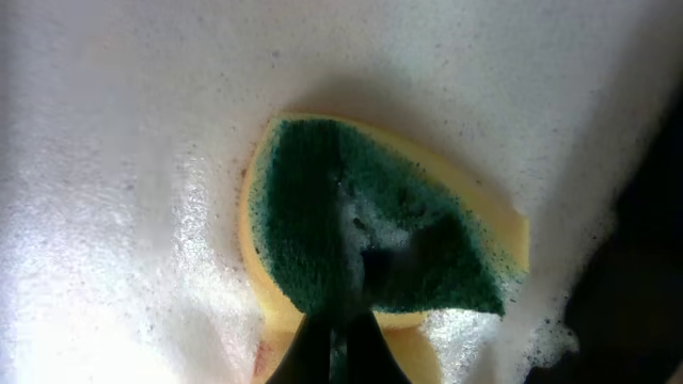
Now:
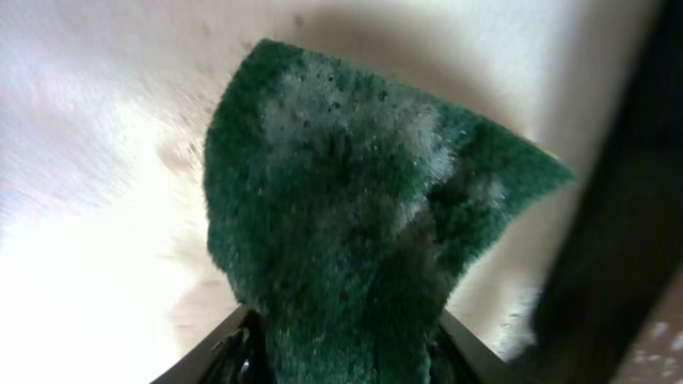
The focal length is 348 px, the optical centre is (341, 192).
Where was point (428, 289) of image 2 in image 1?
moved
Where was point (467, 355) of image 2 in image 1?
on the gripper
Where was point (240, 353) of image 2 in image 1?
on the gripper
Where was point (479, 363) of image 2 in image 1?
on the gripper
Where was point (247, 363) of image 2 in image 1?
on the gripper
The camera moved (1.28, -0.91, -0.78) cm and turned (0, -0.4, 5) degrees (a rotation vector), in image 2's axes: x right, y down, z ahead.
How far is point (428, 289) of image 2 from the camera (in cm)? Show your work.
In image 1: it moved, so can't triangulate
Depth ≈ 8.2 cm
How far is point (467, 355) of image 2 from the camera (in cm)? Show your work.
In image 1: it moves with the camera, so can't triangulate
Depth ≈ 6.3 cm
